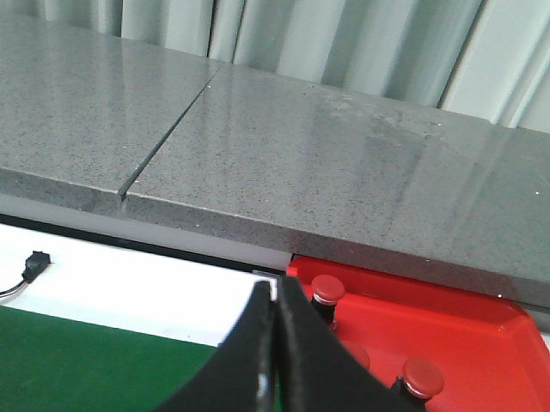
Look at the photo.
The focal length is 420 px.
### What is the forward (approach-axis) distance from the jaw tips to the red button at (x=423, y=378)?
A) 8.4 inches
B) 4.3 inches
A

### pointing at the red button at (x=423, y=378): required horizontal and vertical move
A) left by 5.3 inches, up by 8.8 inches
B) right by 5.3 inches, down by 8.8 inches
C) right by 5.3 inches, up by 8.8 inches
D) left by 5.3 inches, down by 8.8 inches
B

